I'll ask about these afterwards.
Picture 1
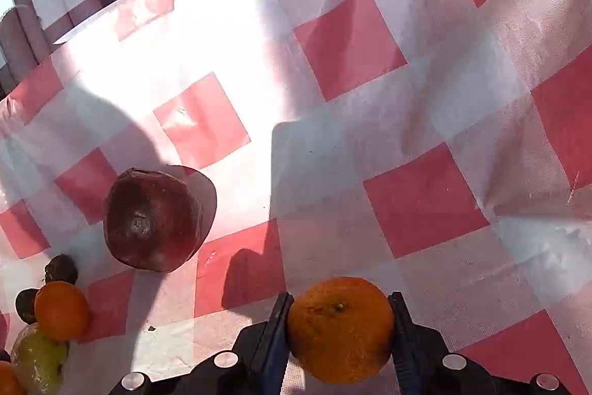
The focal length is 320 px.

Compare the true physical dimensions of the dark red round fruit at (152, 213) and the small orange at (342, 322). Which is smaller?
small orange
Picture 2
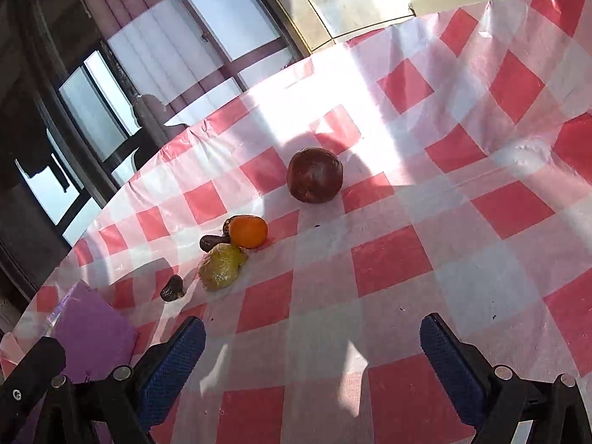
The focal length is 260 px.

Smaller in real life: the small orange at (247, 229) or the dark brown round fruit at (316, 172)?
small orange
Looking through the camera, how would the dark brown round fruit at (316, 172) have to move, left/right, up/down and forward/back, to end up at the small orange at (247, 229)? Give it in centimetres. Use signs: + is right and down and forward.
(-7.7, 6.1, 1.2)
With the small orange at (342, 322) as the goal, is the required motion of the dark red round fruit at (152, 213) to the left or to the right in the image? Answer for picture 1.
right
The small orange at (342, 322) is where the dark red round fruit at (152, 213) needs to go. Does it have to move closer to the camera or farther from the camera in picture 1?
closer
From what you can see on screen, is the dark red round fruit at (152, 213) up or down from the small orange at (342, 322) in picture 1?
up
